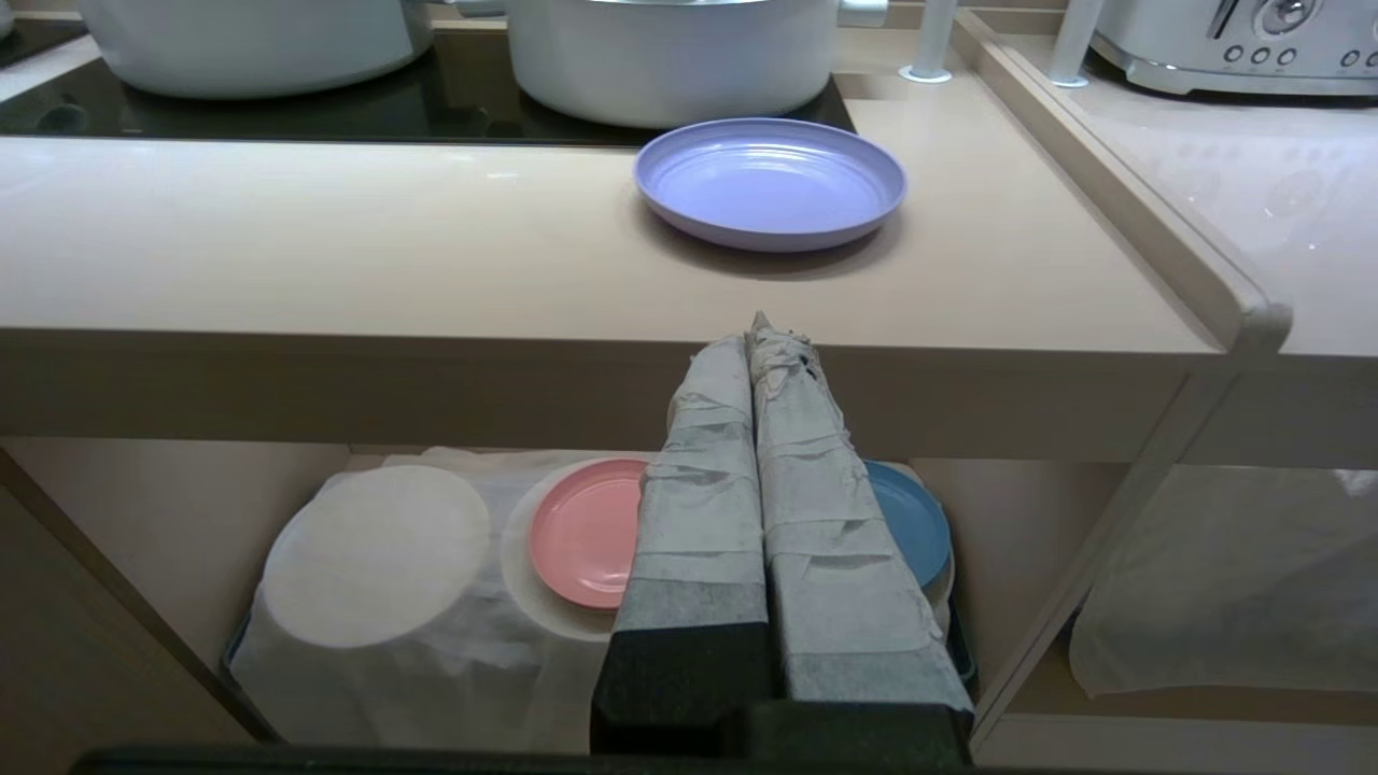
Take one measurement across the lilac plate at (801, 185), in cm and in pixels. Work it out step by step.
True size ≈ 19.0 cm
Opposite edges: (638, 185), (905, 185)
Size in pixels = 905 − 638 = 267 px
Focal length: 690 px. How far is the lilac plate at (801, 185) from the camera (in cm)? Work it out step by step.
Depth = focal length × true size / size in pixels = 690 × 19.0 / 267 = 49.1 cm
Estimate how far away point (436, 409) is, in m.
0.42
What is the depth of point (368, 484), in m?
0.83
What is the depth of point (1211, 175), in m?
0.57
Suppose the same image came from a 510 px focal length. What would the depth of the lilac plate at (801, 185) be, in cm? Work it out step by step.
Depth = focal length × true size / size in pixels = 510 × 19.0 / 267 = 36.3 cm
